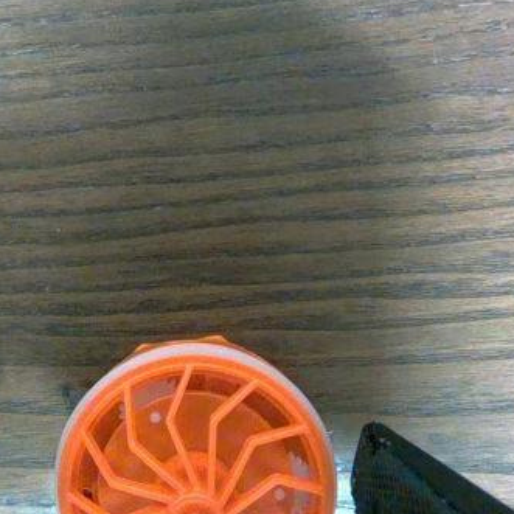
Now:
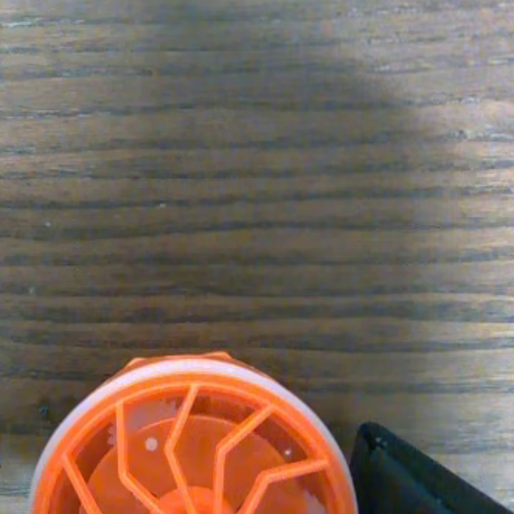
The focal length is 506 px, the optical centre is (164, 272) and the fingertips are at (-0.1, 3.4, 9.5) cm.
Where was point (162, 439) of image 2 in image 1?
[164, 412]
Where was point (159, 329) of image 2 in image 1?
[161, 318]
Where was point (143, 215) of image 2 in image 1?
[141, 217]
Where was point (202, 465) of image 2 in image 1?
[198, 432]
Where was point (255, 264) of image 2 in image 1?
[244, 256]
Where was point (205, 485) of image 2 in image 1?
[201, 449]
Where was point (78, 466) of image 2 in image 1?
[94, 439]
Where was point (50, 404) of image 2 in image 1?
[69, 387]
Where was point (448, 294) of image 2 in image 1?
[419, 274]
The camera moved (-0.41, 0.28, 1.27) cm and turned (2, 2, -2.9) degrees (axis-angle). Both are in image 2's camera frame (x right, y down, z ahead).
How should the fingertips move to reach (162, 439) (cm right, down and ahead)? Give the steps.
Same point in image 1: (164, 412)
Lens distortion: small
With the camera's turn undone = (164, 412) rotated by (-2, -2, 2.9) degrees = (139, 431)
Disparity in x = 139 - 162 = -23 px
Pixels from centre = 139 - 164 = -25 px
Depth = (focal length * move right - pixels from centre * move ahead) / disparity = (506 * (-0.41) - (-25) * 1.27) / (-23) = (-207.46 - (-31.75)) / (-23) = -175.71 / (-23) = 7.6 cm
Right of the camera = (x - centre x) * depth / focal length = (162 - 164) * 7.6 / 506 = 0.0 cm
Down from the camera = (y - centre y) * depth / focal length = (439 - 272) * 7.6 / 506 = 2.5 cm
From the fingertips = (right, down, depth) - fingertips = (0.0, 2.5, 7.6) - (-0.1, 3.4, 9.5) = (0.1, -0.9, -1.9) cm
Between the fingers? maybe
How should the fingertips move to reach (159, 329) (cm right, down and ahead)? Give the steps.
Same point in image 1: (161, 318)
Lens distortion: small
With the camera's turn undone = (161, 318) rotated by (-2, -2, 2.9) degrees = (141, 335)
Disparity in x = 141 - 159 = -18 px
Pixels from centre = 141 - 164 = -23 px
Depth = (focal length * move right - pixels from centre * move ahead) / disparity = (506 * (-0.41) - (-23) * 1.27) / (-18) = (-207.46 - (-29.21)) / (-18) = -178.25 / (-18) = 9.9 cm
Right of the camera = (x - centre x) * depth / focal length = (159 - 164) * 9.9 / 506 = -0.1 cm
Down from the camera = (y - centre y) * depth / focal length = (329 - 272) * 9.9 / 506 = 1.1 cm
From the fingertips = (right, down, depth) - fingertips = (-0.1, 1.1, 9.9) - (-0.1, 3.4, 9.5) = (0.0, -2.3, 0.4) cm
Between the fingers? no
